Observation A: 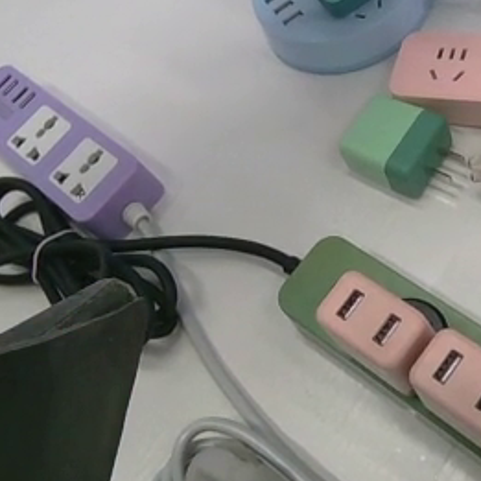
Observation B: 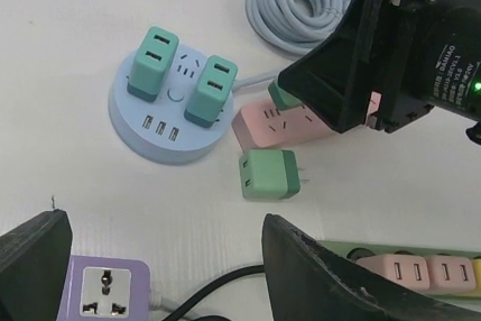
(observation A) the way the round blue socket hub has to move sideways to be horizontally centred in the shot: left.
